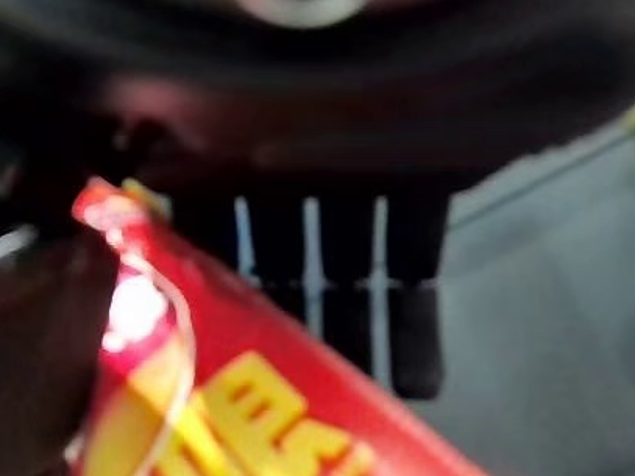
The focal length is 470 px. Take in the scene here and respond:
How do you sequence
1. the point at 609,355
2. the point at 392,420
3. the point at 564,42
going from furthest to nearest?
the point at 609,355
the point at 392,420
the point at 564,42

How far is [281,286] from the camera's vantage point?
11.8 centimetres

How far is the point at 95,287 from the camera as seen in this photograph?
0.267 feet

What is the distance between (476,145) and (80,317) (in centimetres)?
7.0

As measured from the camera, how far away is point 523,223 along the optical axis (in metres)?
0.33

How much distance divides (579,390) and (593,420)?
0.02 m

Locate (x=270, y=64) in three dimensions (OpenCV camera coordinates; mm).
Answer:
(-5, -19, 55)

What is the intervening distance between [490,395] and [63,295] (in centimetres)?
29.9

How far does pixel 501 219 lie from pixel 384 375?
0.24 m

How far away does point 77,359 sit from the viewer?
84 mm

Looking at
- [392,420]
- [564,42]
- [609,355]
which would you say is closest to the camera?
[564,42]

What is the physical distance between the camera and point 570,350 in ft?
1.01

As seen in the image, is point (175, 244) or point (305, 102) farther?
point (175, 244)

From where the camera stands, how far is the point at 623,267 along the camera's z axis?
30.9 cm

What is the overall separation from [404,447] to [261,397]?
2.7cm

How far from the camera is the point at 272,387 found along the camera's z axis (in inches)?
3.24

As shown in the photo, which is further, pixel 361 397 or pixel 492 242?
pixel 492 242

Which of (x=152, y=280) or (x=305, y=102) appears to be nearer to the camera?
(x=305, y=102)

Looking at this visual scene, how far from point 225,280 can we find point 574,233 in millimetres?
302

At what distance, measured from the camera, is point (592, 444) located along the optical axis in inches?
10.99

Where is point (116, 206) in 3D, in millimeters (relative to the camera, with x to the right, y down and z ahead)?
(-40, -6, 96)

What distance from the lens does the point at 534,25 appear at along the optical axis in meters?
0.05

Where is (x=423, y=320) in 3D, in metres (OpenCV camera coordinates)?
(0.028, 0.022, 0.121)
